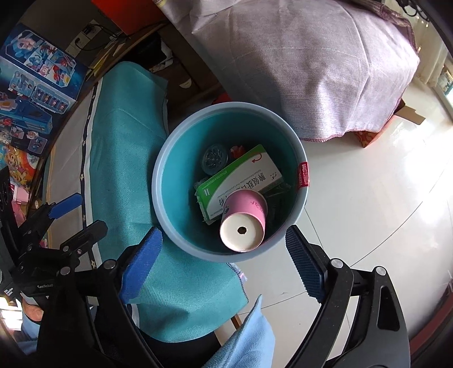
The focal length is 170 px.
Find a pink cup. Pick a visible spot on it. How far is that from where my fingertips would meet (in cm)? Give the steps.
Where the fingertips would meet: pixel (225, 230), depth ≈ 12.9 cm
Pink cup: pixel (243, 226), depth ≈ 20.2 cm
Ahead = object depth - fingertip depth = 20.2 - 12.9 = 7.3 cm
Right of the fingertips ≈ 2.2 cm
Down from the fingertips ≈ 1.6 cm
Straight-line distance = √(ahead² + right² + down²) = √(7.3² + 2.2² + 1.6²) = 7.8 cm
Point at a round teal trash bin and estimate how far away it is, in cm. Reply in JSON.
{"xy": [230, 124], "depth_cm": 29.2}
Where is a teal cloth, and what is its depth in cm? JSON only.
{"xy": [189, 295], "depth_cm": 21.1}
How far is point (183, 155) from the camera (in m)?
0.314
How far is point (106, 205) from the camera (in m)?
0.228
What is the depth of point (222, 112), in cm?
26.3
